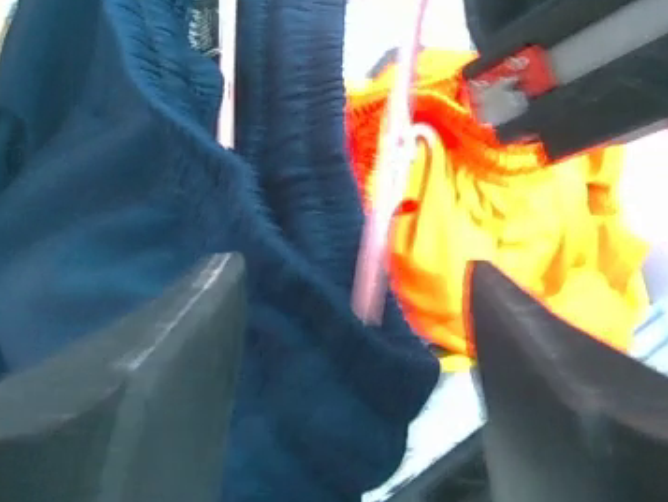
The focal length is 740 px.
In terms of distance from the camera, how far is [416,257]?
0.537 m

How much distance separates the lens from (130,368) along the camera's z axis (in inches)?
3.50

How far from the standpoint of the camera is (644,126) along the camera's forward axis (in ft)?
0.330

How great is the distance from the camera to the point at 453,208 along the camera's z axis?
1.822ft

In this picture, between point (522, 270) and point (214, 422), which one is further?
point (522, 270)

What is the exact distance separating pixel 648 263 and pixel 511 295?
0.787m

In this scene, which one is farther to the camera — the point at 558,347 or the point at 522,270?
the point at 522,270

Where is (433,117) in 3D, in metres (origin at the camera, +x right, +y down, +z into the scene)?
(0.078, -0.104, 0.565)

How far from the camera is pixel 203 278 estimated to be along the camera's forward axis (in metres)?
0.127

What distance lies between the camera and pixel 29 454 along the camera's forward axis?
44 mm

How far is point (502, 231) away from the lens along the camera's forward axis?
0.571 m

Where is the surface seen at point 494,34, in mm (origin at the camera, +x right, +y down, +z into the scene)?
(29, -39, 128)

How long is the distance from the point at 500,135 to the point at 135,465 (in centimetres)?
8.3

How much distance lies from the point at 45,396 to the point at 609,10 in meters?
0.089

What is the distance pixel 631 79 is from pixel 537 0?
0.105 feet

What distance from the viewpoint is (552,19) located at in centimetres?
10.9

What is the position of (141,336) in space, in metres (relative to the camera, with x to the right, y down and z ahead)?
(-0.026, 0.011, 0.100)

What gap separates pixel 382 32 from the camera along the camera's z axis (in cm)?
71.5

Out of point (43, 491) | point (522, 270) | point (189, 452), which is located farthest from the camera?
point (522, 270)

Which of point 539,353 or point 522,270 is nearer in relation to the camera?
point 539,353

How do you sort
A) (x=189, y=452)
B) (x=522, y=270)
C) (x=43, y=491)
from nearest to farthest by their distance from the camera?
(x=43, y=491)
(x=189, y=452)
(x=522, y=270)

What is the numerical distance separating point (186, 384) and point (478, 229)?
497 mm

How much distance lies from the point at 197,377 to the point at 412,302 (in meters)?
0.467
